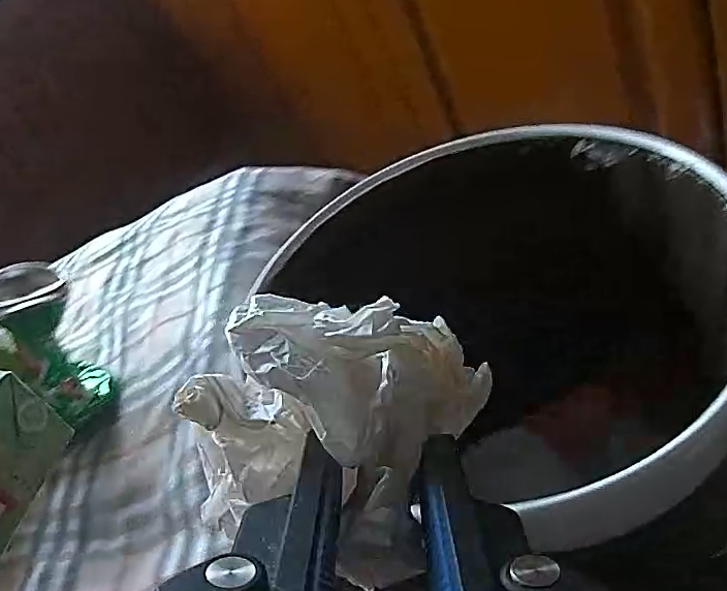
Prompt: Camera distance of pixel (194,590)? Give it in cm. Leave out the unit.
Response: 7.5

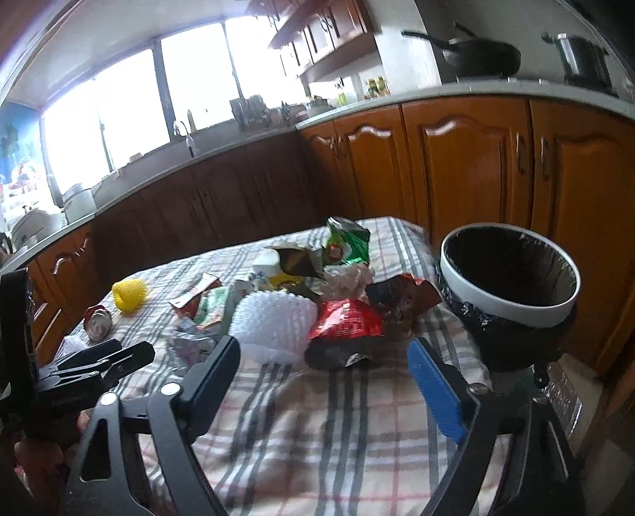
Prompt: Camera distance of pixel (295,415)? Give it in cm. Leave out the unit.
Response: 17.3

